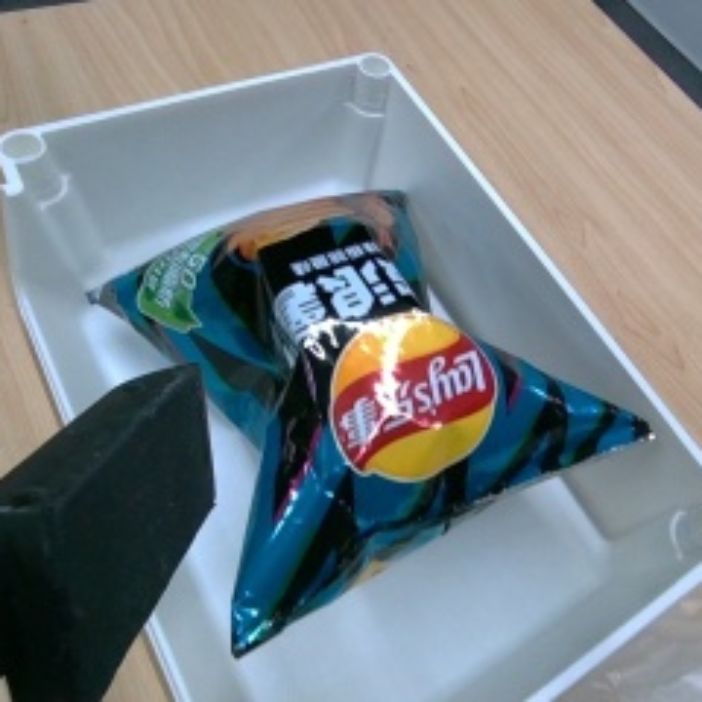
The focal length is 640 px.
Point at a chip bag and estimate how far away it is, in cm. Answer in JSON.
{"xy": [402, 419], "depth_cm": 20.5}
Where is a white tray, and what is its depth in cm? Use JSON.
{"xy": [492, 618], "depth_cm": 28.0}
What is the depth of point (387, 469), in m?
0.204
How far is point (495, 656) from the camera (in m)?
0.272
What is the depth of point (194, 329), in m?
0.262
